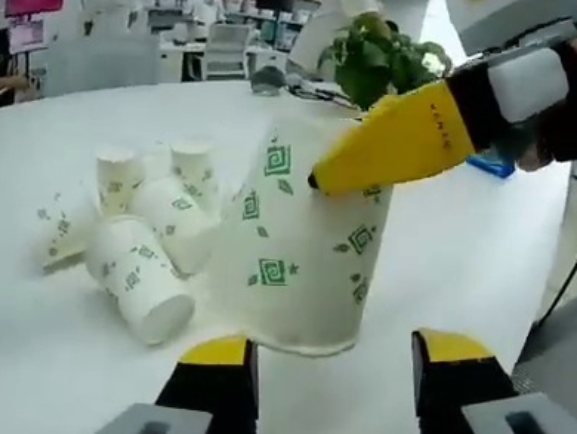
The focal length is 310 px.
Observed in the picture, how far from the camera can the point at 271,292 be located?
0.330 feet

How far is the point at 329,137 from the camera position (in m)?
0.09

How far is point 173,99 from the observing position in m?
0.82

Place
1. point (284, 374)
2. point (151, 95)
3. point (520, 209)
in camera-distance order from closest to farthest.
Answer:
point (284, 374), point (520, 209), point (151, 95)

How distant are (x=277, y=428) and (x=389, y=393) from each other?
0.09m

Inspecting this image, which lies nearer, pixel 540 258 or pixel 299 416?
pixel 299 416

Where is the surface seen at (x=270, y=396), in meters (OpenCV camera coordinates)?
(-0.017, 0.128, 0.198)

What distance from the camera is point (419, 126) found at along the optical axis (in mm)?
81

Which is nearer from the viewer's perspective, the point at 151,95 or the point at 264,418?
the point at 264,418

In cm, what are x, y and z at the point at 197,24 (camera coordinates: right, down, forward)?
(-121.8, -233.3, 325.3)

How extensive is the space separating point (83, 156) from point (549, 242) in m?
0.83

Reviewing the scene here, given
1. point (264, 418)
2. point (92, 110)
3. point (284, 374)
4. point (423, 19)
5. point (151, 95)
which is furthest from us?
point (423, 19)

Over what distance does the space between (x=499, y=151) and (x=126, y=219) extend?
25.3 centimetres

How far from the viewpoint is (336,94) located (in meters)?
1.14

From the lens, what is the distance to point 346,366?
22.5cm

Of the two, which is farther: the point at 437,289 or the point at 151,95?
the point at 151,95

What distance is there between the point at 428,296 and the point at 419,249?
0.09 metres

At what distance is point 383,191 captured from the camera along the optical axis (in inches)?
3.85

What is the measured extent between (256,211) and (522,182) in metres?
0.83

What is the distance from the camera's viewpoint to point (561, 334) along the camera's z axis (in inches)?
9.19

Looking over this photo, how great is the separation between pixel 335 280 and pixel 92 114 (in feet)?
2.59

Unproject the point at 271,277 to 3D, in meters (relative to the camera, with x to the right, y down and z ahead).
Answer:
(-0.006, 0.020, 0.100)

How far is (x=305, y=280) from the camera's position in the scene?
98 millimetres
